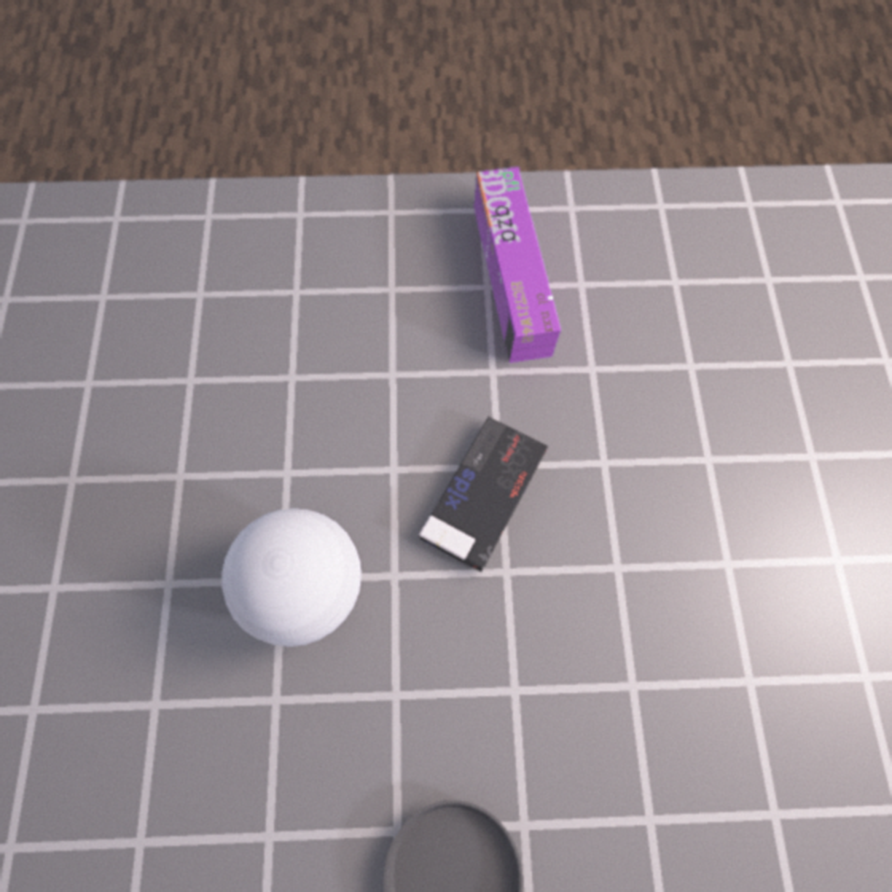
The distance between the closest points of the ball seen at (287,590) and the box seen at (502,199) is 0.124 m.
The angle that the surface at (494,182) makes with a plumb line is 90 degrees.
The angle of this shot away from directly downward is 21 degrees.
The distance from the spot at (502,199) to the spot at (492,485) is 0.153 m.
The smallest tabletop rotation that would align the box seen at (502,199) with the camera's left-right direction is 80 degrees.
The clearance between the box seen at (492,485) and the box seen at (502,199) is 0.036 m.
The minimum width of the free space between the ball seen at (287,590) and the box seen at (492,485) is 0.032 m.
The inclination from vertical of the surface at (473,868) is 90 degrees.
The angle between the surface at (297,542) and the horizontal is 22 degrees.
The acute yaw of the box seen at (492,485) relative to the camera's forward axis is 27 degrees.
